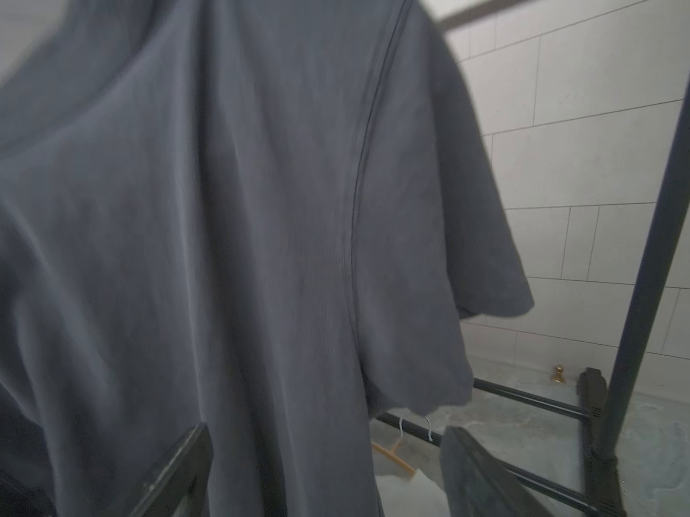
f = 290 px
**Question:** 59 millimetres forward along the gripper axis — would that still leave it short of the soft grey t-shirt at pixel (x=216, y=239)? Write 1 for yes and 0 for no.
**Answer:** 1

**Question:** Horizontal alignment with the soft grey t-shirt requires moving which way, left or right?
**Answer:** For the soft grey t-shirt, it's left.

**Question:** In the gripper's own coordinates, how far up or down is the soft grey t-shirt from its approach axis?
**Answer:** A correction of 34 millimetres up.

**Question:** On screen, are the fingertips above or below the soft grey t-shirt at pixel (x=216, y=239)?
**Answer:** The fingertips appear below the soft grey t-shirt at pixel (x=216, y=239) in the camera image.

